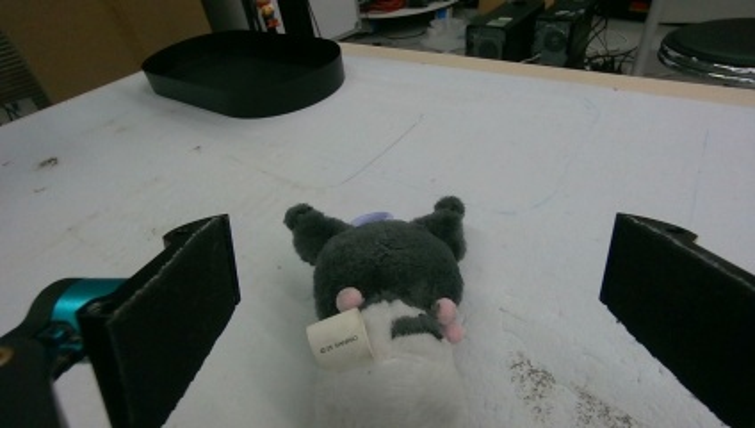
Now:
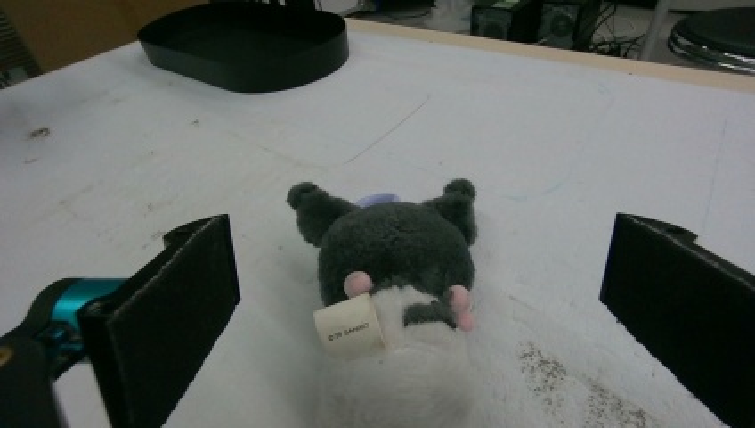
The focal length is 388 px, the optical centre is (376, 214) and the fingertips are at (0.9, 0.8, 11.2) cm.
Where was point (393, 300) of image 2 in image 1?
[382, 314]
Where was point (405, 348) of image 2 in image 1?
[392, 359]
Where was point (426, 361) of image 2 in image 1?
[413, 370]
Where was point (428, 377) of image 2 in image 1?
[414, 385]
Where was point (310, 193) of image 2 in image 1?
[306, 214]
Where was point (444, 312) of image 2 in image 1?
[430, 324]
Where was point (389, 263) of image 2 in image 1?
[378, 278]
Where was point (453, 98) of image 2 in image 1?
[444, 118]
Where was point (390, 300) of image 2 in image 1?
[380, 314]
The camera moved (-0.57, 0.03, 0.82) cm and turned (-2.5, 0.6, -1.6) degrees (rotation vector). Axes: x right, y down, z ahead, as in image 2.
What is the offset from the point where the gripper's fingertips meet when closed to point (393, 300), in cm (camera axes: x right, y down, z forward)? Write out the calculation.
In image 1: (382, 314)
Lens distortion: small, but there's too little parallax to triangulate reliably
Depth ~ 12.6 cm
Right of the camera = (x - centre x) * depth / focal length = (393 - 376) * 12.6 / 388 = 0.6 cm
Down from the camera = (y - centre y) * depth / focal length = (300 - 214) * 12.6 / 388 = 2.8 cm
From the fingertips = (right, down, depth) - fingertips = (0.6, 2.8, 12.6) - (0.9, 0.8, 11.2) = (-0.3, 2.0, 1.4) cm
Between the fingers? no
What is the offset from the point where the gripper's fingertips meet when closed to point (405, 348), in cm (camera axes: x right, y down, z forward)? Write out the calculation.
In image 1: (392, 359)
Lens distortion: small
Without the rotation = (392, 359) rotated by (2.5, -0.6, 1.6) degrees = (384, 340)
Parallax in x = 384 - 405 = -21 px
Pixels from centre = 384 - 376 = 8 px
Depth = (focal length * move right - pixels from centre * move ahead) / parallax = (388 * (-0.57) - 8 * 0.82) / (-21) = (-221.16 - 6.56) / (-21) = -227.72 / (-21) = 10.8 cm
Right of the camera = (x - centre x) * depth / focal length = (405 - 376) * 10.8 / 388 = 0.8 cm
Down from the camera = (y - centre y) * depth / focal length = (348 - 214) * 10.8 / 388 = 3.7 cm
From the fingertips = (right, down, depth) - fingertips = (0.8, 3.7, 10.8) - (0.9, 0.8, 11.2) = (-0.1, 2.9, -0.4) cm
Between the fingers? no
